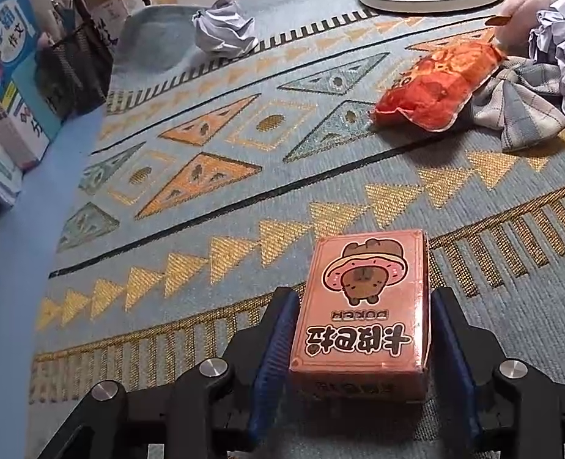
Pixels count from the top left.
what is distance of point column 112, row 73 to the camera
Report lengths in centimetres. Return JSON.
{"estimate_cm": 33.4}
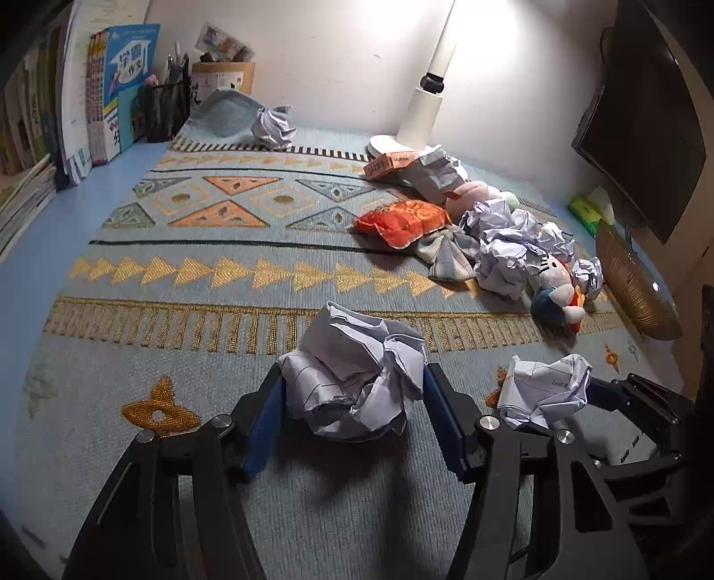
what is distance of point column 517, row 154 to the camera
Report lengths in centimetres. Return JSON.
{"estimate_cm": 44.6}
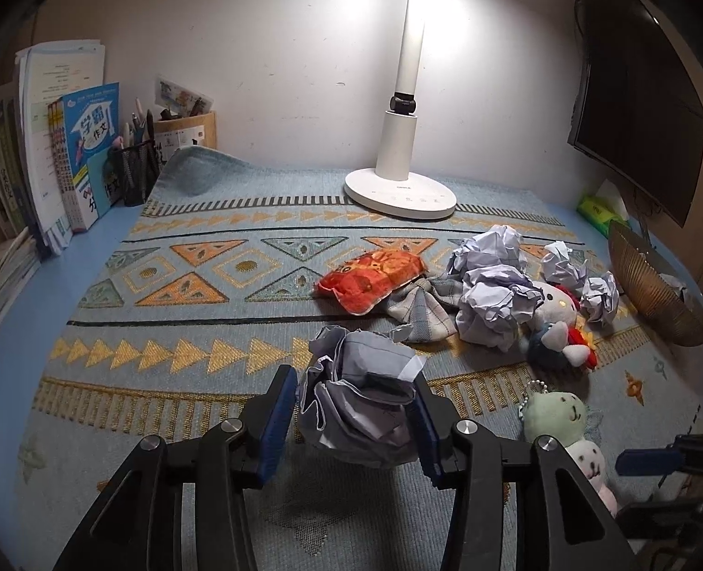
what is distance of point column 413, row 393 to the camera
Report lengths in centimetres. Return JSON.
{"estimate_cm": 9.2}
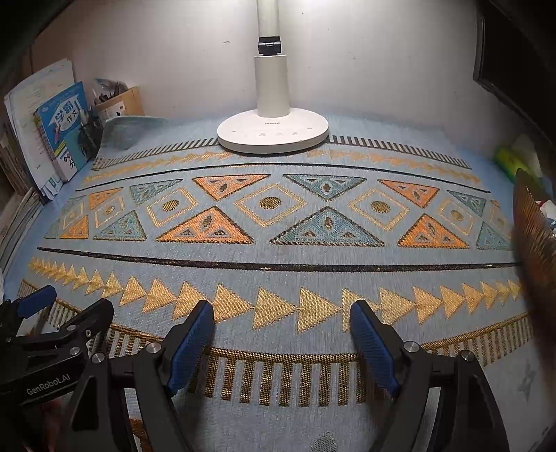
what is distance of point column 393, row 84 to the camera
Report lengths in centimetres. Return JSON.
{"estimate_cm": 25.1}
